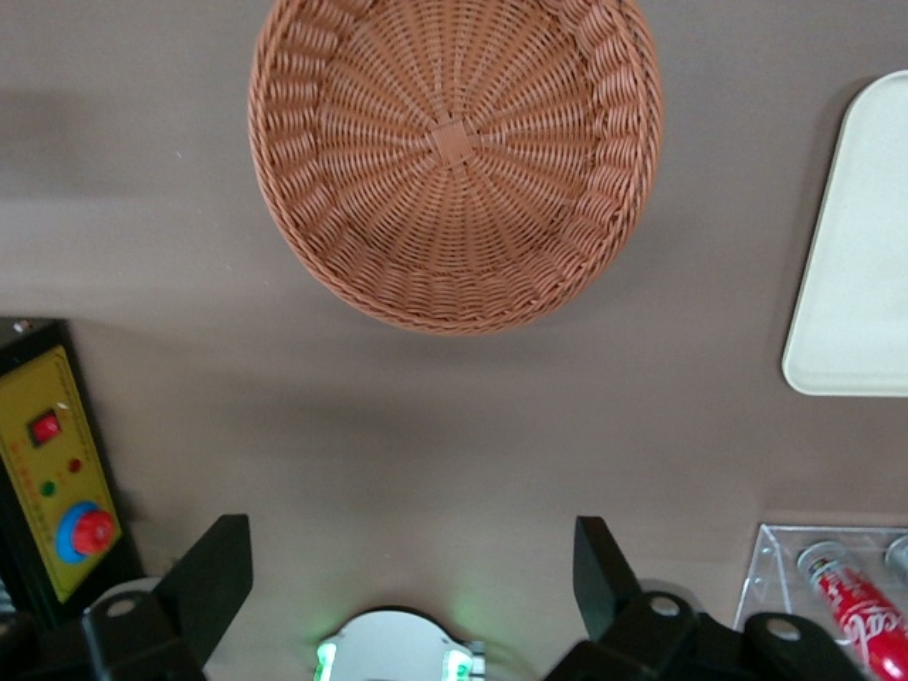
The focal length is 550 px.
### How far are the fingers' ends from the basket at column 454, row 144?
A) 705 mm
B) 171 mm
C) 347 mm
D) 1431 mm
C

